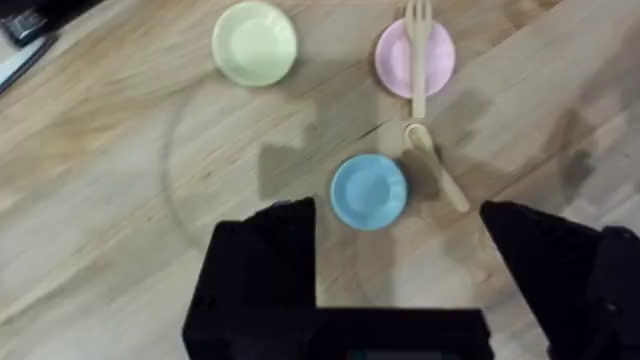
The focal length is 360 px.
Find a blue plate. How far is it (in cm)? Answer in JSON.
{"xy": [370, 181], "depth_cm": 37.8}
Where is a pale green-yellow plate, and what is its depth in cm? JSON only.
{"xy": [254, 40], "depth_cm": 35.1}
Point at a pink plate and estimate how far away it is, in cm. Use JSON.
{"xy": [392, 49], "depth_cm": 35.8}
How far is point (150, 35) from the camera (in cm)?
34.9
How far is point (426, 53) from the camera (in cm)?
36.3
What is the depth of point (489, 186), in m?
0.392
